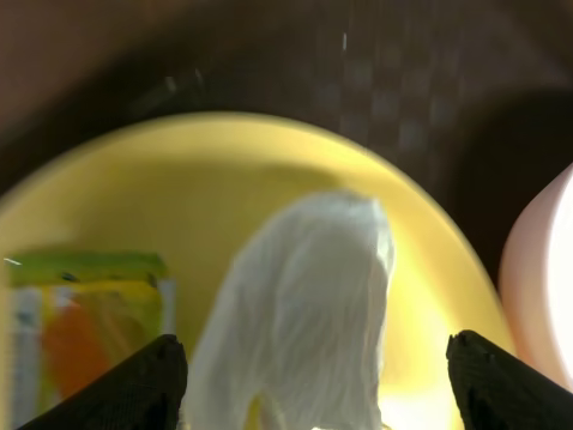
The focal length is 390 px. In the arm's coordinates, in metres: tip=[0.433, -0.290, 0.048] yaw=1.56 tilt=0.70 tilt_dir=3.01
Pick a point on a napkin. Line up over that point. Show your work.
Napkin: at (311, 288)
Going straight down, the gripper lands at: (304, 347)
Gap right in the image ≈ 0.002 m
Gap up in the image ≈ 0.017 m
Image right, in the arm's axes = (cos(yaw), sin(yaw)) = (cos(1.56), sin(1.56)) = (0.011, 1.000)
Image up, in the arm's axes = (-sin(yaw), cos(yaw)) = (-1.000, 0.011)
Move = gap right * image right + gap up * image up = 0.002 * (0.011, 1.000) + 0.017 * (-1.000, 0.011) = (-0.017, 0.002) m
Target = tip + move = (0.433, -0.290) + (-0.017, 0.002) = (0.416, -0.288) m
Distance to move = sqrt((-0.017)^2 + 0.002^2) = 0.017 m
Lined up to begin with (within 0.02 m)? 0.017 < 0.02, so yes
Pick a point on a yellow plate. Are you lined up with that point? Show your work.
Yellow plate: at (168, 169)
Going straight down, the gripper lands at: (304, 347)
Gap right in the image ≈ -0.049 m
Gap up in the image ≈ 0.058 m
Image right, in the arm's axes = (cos(yaw), sin(yaw)) = (cos(1.56), sin(1.56)) = (0.011, 1.000)
Image up, in the arm's axes = (-sin(yaw), cos(yaw)) = (-1.000, 0.011)
Move = gap right * image right + gap up * image up = -0.049 * (0.011, 1.000) + 0.058 * (-1.000, 0.011) = (-0.059, -0.048) m
Target = tip + move = (0.433, -0.290) + (-0.059, -0.048) = (0.374, -0.338) m
Distance to move = sqrt((-0.059)^2 + (-0.048)^2) = 0.076 m
Lined up (within 0.02 m)? 0.076 >= 0.02, so no
